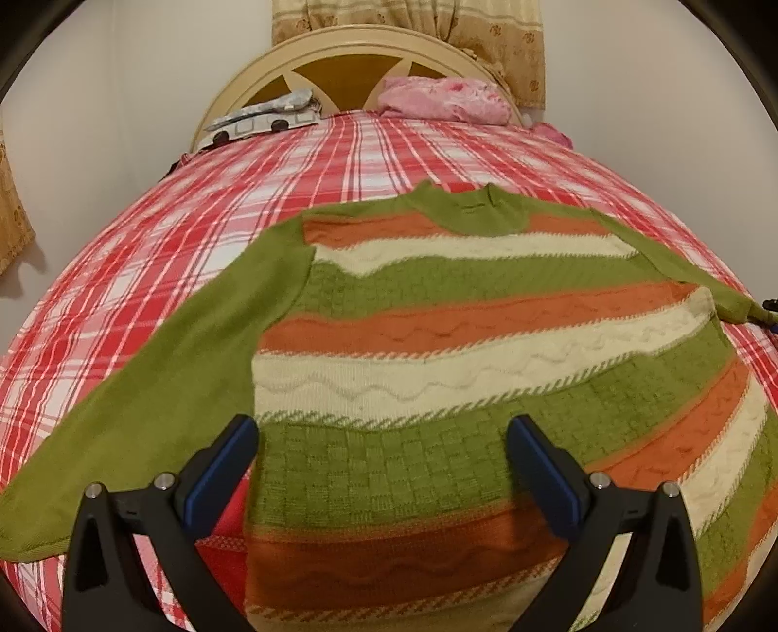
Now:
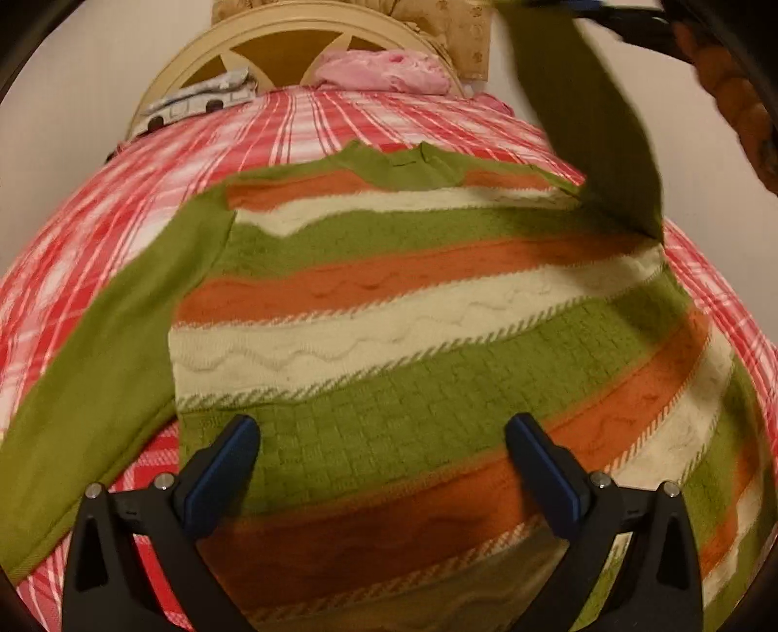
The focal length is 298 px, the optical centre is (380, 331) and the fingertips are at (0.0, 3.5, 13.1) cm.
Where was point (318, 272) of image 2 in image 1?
[395, 316]
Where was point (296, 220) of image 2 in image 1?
[372, 261]
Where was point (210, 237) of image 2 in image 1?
[289, 271]
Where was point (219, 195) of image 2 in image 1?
[295, 228]
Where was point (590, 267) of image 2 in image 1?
[642, 319]
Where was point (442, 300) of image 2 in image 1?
[506, 351]
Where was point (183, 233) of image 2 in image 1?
[262, 264]
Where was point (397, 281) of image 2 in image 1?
[466, 330]
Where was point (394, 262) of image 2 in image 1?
[464, 311]
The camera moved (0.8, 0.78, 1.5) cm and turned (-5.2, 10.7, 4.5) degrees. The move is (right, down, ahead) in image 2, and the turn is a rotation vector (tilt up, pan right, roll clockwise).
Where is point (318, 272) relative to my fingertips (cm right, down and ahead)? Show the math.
Same point in image 1: (395, 316)
Lens distortion: small
With the camera's turn undone = (395, 316) rotated by (5.2, -10.7, -4.5) degrees = (337, 289)
Disparity in x = 337 - 318 = 19 px
Pixels from centre = 337 - 380 = -43 px
Depth = (focal length * move right - pixels from centre * move ahead) / disparity = (298 * 0.8 - (-43) * 1.5) / 19 = (238.4 - (-64.5)) / 19 = 302.9 / 19 = 15.9 cm
Right of the camera = (x - centre x) * depth / focal length = (318 - 380) * 15.9 / 298 = -3.3 cm
Down from the camera = (y - centre y) * depth / focal length = (272 - 331) * 15.9 / 298 = -3.1 cm
Offset = (right, down, depth) - fingertips = (-3.3, -3.1, 15.9) - (0.0, 3.5, 13.1) = (-3.3, -6.6, 2.8) cm
Would the fingertips close on that exact spot? no
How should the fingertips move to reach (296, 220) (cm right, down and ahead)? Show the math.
Same point in image 1: (372, 261)
Lens distortion: too large to triangulate
Depth by eye ≈ 19.3 cm
Right of the camera ≈ -5.9 cm
Down from the camera ≈ -7.7 cm
Offset = (right, down, depth) - fingertips = (-5.9, -7.7, 19.3) - (0.0, 3.5, 13.1) = (-5.9, -11.2, 6.2) cm
Would the fingertips close on that exact spot? no
